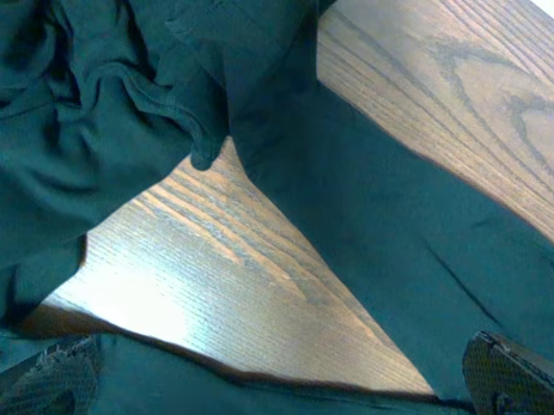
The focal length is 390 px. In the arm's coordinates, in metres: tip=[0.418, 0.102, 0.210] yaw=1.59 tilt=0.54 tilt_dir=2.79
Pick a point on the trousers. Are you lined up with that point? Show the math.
Trousers: pixel (66, 95)
Where the gripper would land: (222, 269)
Error right in the picture ≈ -0.110 m
Error up in the picture ≈ 0.122 m
Picture right, in the arm's axes = (cos(yaw), sin(yaw)) = (cos(1.59), sin(1.59)) = (-0.019, 1.000)
Picture up, in the arm's axes = (-sin(yaw), cos(yaw)) = (-1.000, -0.019)
Move = error right × picture right + error up × picture up = -0.110 × (-0.019, 1.000) + 0.122 × (-1.000, -0.019) = (-0.120, -0.112) m
New position = tip + move = (0.418, 0.102) + (-0.120, -0.112) = (0.298, -0.010) m
Distance to move = √((-0.120)² + (-0.112)²) = 0.164 m
Lined up (within 0.02 m)? 0.164 ≥ 0.02, so no
